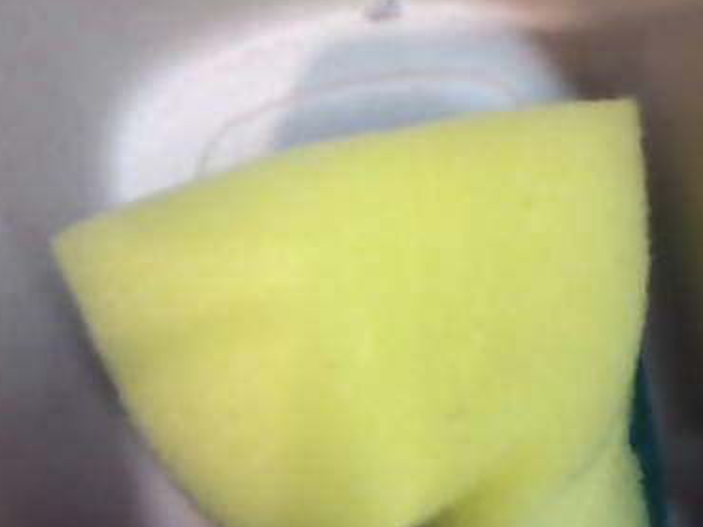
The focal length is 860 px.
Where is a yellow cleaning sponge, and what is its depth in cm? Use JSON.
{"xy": [367, 339], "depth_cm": 8.1}
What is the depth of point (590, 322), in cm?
9.0
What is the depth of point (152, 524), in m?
0.125
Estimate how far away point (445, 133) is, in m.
0.086
